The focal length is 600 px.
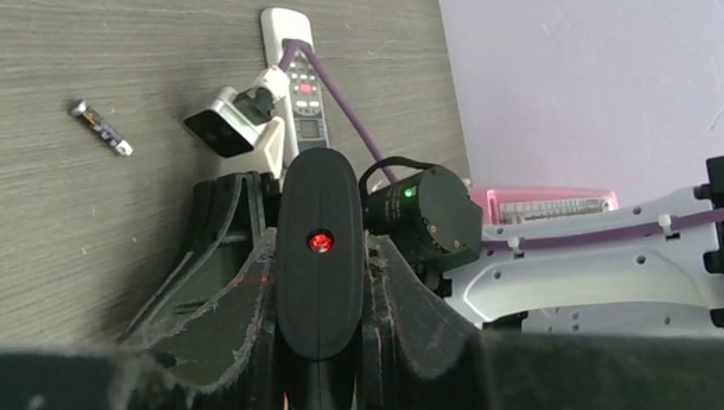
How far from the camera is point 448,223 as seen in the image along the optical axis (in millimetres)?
379

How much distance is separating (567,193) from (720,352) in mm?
715

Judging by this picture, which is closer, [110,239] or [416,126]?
[110,239]

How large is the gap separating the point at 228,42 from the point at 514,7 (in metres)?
0.52

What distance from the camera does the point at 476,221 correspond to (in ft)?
1.32

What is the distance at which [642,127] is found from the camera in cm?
79.2

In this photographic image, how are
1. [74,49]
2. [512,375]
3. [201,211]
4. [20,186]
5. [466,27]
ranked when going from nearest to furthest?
[512,375] → [20,186] → [74,49] → [201,211] → [466,27]

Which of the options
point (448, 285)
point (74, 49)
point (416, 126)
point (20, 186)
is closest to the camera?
point (20, 186)

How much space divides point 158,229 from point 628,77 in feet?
2.14

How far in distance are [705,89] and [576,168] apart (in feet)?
0.60

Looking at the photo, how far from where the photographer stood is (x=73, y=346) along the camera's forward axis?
0.32 meters

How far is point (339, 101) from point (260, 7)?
0.11m

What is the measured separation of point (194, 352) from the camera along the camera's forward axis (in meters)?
0.07

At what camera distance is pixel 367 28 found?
648 millimetres

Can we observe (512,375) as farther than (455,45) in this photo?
No

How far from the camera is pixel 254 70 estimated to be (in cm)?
47.3

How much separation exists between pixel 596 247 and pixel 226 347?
35.4 cm

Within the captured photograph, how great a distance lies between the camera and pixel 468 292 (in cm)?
42.2

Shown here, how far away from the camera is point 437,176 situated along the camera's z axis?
1.251 feet

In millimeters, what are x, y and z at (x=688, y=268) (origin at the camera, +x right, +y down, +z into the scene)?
(185, 35, 350)

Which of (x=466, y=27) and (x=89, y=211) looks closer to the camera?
(x=89, y=211)

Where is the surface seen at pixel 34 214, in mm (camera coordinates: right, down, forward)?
(-170, 5, 306)

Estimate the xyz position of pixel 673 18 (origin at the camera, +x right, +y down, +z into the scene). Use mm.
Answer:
(388, -234, 749)
